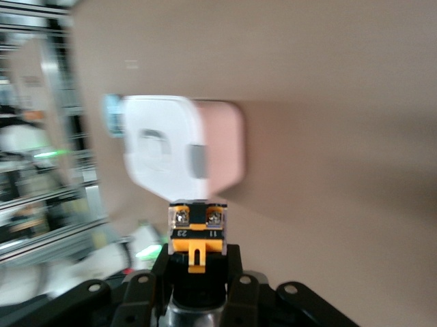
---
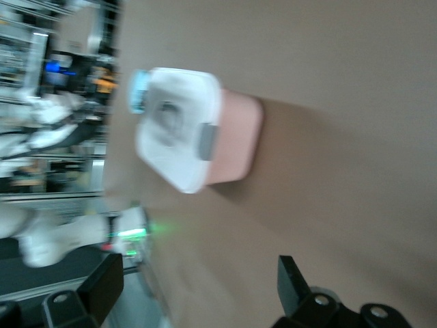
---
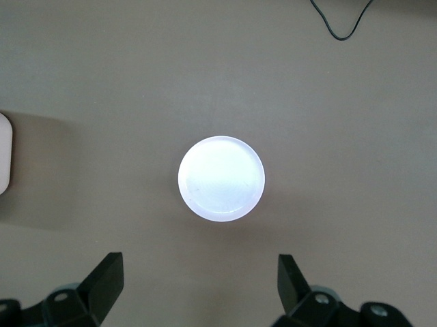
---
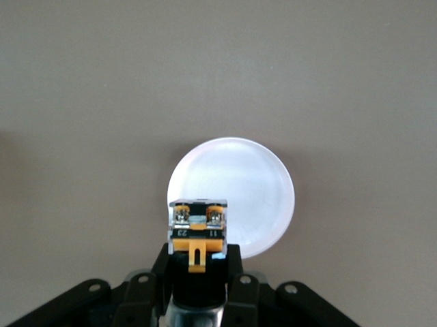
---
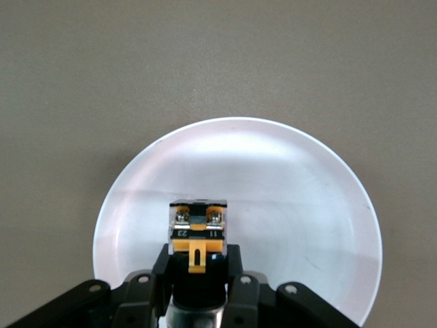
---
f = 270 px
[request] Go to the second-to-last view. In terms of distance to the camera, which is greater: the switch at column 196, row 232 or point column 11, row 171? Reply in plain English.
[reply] Comparing how far the switch at column 196, row 232 and point column 11, row 171 are from the camera, the farther is point column 11, row 171.
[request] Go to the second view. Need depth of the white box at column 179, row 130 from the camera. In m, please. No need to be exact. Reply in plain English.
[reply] The white box at column 179, row 130 appears at a camera distance of 0.52 meters.
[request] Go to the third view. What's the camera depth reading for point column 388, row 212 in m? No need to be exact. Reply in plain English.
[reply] From the lens, point column 388, row 212 is about 0.58 meters away.
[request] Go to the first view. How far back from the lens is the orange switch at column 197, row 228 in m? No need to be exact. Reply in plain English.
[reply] The depth of the orange switch at column 197, row 228 is 0.13 meters.
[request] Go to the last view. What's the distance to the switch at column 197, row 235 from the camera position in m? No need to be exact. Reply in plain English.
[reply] The distance between the lens and the switch at column 197, row 235 is 0.13 meters.
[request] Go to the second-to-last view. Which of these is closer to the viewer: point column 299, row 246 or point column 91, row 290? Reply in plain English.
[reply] Depth-wise, of point column 299, row 246 and point column 91, row 290, the nearer is point column 91, row 290.
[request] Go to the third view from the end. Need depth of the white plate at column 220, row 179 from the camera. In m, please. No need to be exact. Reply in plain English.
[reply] The camera sees the white plate at column 220, row 179 at a depth of 0.58 meters.
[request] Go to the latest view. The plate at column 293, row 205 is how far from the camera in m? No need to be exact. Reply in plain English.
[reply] The distance from the camera to the plate at column 293, row 205 is 0.18 meters.
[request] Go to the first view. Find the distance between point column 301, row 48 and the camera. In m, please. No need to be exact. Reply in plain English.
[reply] Point column 301, row 48 sits 0.45 meters from the camera.
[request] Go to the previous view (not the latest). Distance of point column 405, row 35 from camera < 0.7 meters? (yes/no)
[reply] Yes.
